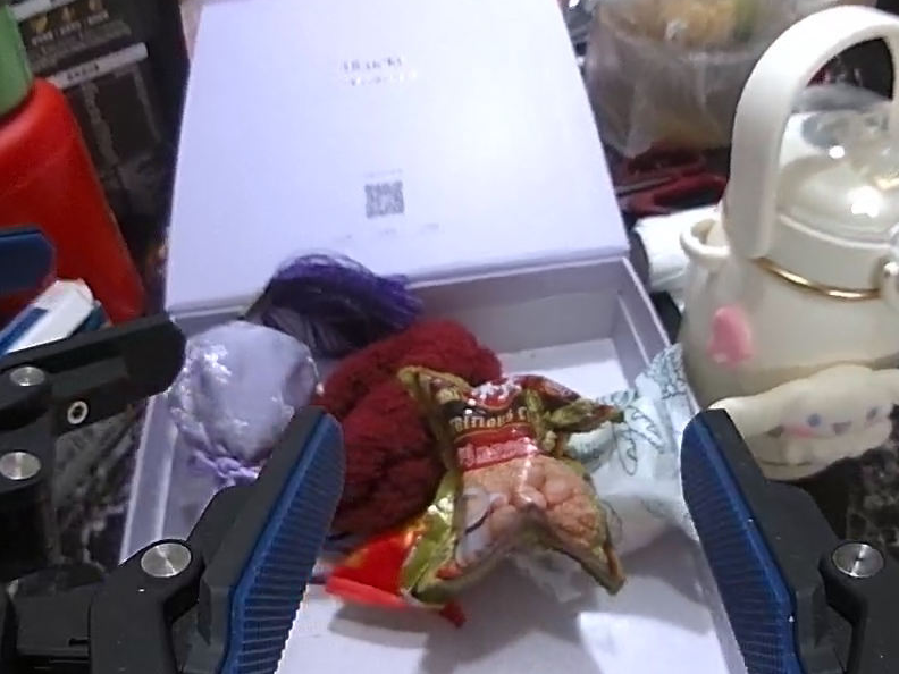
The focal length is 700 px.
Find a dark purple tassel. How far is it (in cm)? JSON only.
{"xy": [335, 289], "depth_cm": 29.8}
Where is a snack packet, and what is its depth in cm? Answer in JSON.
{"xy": [522, 505], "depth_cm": 19.4}
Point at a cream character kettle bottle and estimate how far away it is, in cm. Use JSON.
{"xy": [834, 255], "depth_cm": 20.6}
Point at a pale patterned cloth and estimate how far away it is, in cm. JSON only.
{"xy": [653, 460], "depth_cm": 23.2}
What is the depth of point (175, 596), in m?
0.069
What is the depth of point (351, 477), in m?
0.234
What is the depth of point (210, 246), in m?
0.316
